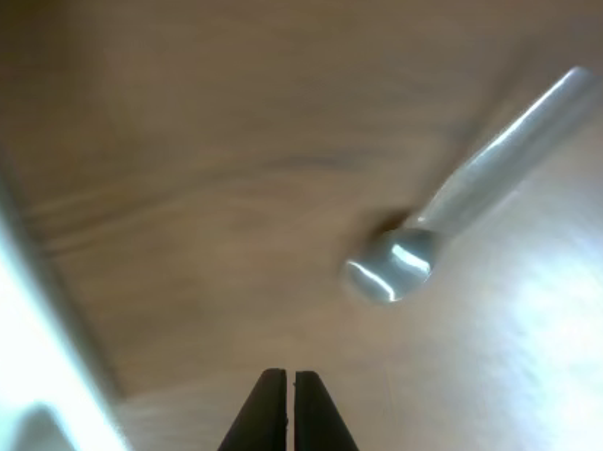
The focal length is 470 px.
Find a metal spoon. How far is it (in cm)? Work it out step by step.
Position in the image: (392, 265)
Endpoints: (361, 291), (595, 92)
Span in the image = sqrt((595 - 361)^2 + (291 - 92)^2) = 307 px
Actual span ≈ 13.7 cm
Depth = focal length * actual span / span in the image = 470 * 13.7 / 307 = 21.0 cm
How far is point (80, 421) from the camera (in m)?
0.212
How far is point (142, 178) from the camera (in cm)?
23.0
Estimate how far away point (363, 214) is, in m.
0.226
